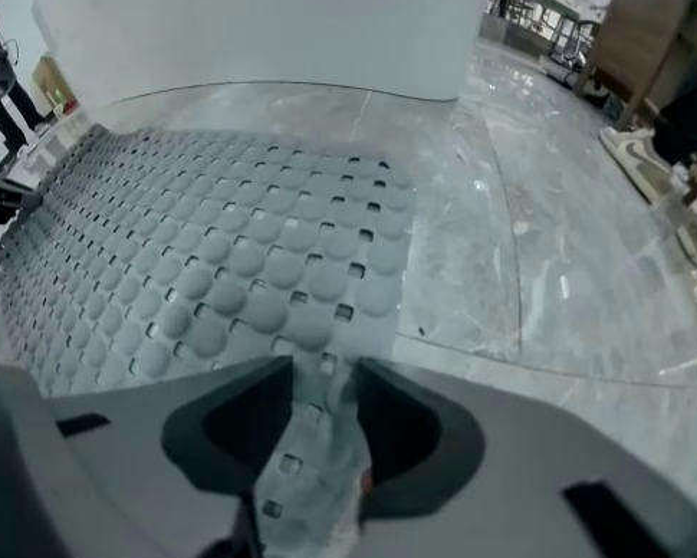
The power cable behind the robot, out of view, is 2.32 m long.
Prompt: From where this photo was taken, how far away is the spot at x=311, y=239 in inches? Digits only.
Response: 5.5

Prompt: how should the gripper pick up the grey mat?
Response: Pinch it by a free edge and lift slowly so it doesn't snag or fold.

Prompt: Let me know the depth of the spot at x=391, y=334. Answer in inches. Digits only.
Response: 4.7

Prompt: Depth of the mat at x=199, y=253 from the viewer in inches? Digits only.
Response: 5.1

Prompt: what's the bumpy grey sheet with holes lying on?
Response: the shiny marbled floor

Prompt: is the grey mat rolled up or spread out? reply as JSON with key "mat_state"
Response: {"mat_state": "spread out"}

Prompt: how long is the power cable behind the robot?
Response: 2.32 m

